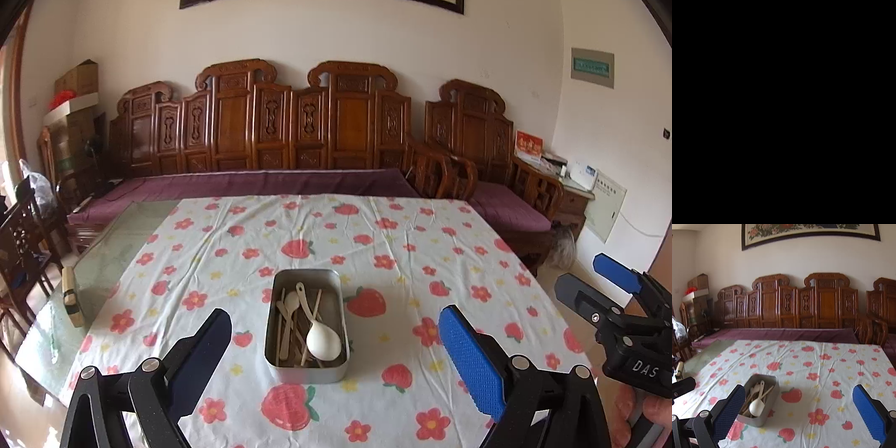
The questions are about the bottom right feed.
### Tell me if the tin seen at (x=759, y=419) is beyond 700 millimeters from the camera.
no

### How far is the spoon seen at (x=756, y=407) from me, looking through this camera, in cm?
37.3 centimeters

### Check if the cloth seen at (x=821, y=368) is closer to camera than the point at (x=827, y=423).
no

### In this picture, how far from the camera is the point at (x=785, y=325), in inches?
63.0 inches

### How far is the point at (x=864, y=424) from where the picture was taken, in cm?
28.0 centimeters

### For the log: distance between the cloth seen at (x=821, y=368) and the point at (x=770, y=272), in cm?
142.3 centimeters

